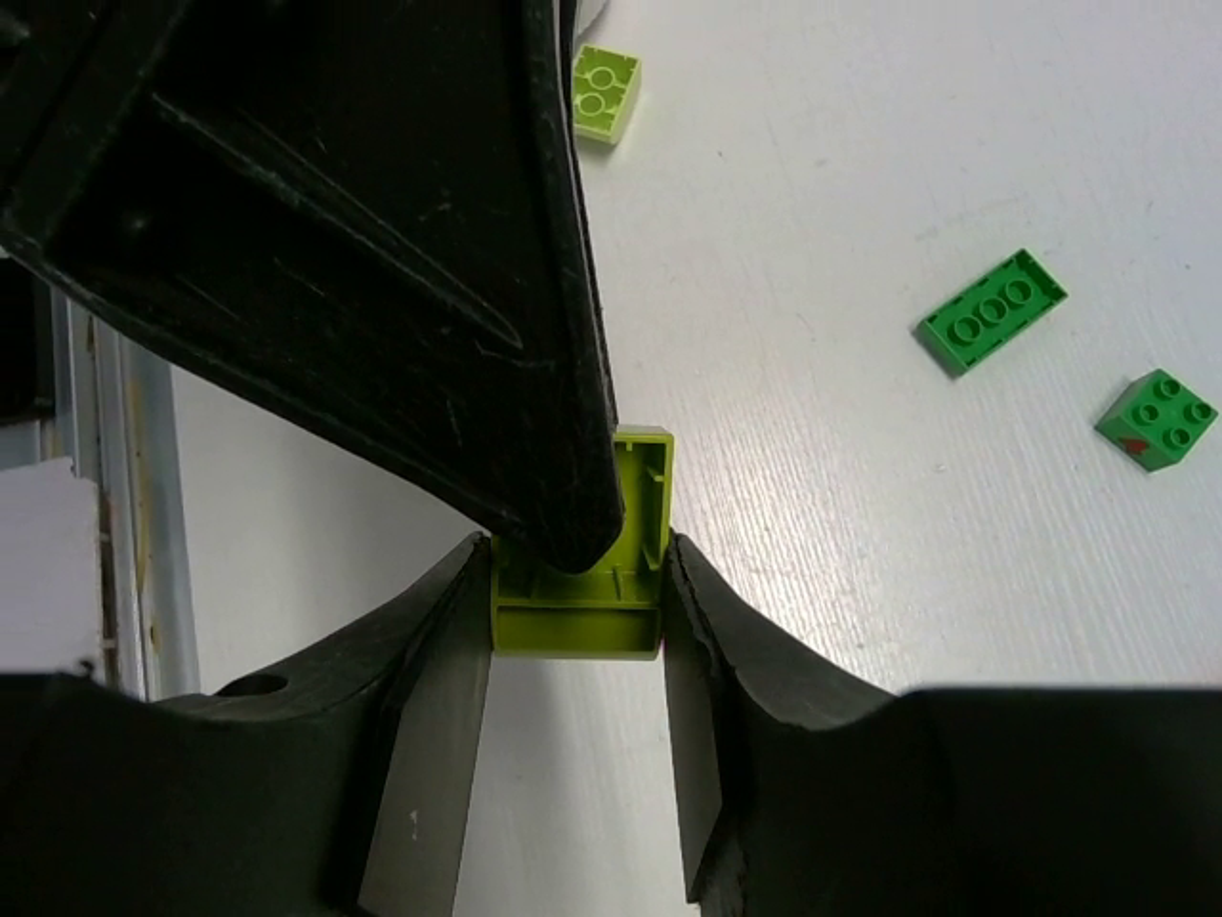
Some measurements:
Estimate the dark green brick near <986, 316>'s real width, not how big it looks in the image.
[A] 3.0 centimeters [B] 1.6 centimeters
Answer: [A] 3.0 centimeters
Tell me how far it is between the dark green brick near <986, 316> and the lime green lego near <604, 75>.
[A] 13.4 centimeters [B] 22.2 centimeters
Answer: [B] 22.2 centimeters
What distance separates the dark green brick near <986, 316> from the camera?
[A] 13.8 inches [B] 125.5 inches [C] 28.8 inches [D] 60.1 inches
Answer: [A] 13.8 inches
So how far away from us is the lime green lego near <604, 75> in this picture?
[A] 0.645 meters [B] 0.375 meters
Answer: [B] 0.375 meters
